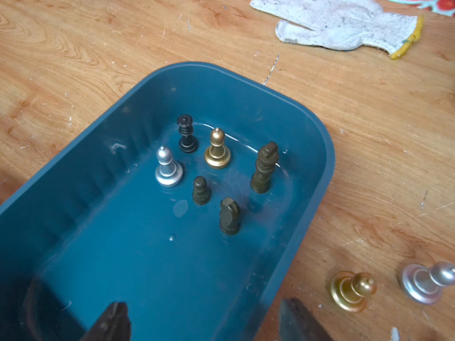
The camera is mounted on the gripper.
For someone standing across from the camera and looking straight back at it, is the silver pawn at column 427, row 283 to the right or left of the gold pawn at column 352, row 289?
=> Left.
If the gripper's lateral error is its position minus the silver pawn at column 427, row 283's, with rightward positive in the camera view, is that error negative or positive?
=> Negative.
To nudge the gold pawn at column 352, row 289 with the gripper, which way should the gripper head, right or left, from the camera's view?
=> Right.
